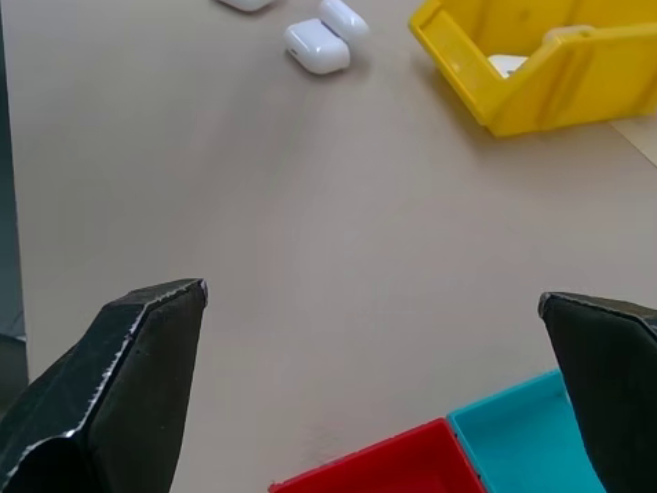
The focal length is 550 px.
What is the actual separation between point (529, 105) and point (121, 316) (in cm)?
32.7

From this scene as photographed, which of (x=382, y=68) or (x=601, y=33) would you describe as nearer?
(x=601, y=33)

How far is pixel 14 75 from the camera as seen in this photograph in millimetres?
377

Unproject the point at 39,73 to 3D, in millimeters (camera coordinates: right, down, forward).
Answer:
(-200, -120, 380)

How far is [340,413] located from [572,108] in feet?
0.85

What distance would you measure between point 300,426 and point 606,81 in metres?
0.29

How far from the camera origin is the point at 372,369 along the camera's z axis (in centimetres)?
24.8

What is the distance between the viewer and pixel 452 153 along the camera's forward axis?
351 mm

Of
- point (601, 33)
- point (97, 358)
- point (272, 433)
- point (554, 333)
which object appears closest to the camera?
point (97, 358)

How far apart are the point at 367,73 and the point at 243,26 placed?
4.35 inches

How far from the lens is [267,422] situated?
8.94 inches

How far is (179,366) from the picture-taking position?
0.08 metres

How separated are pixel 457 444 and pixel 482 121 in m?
0.22

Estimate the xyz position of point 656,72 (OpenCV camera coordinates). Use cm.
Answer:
(22.0, -11.7, 36.1)

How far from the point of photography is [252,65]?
40.1 centimetres

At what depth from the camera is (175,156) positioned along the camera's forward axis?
0.33 m

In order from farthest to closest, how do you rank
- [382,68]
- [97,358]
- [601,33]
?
[382,68], [601,33], [97,358]

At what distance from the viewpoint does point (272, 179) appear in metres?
0.33

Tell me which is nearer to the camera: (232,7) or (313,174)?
(313,174)

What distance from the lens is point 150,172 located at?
0.32 metres

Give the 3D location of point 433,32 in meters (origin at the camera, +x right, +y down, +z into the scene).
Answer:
(0.075, -0.152, 0.388)

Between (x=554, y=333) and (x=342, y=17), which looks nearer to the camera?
(x=554, y=333)

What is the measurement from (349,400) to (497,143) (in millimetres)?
211
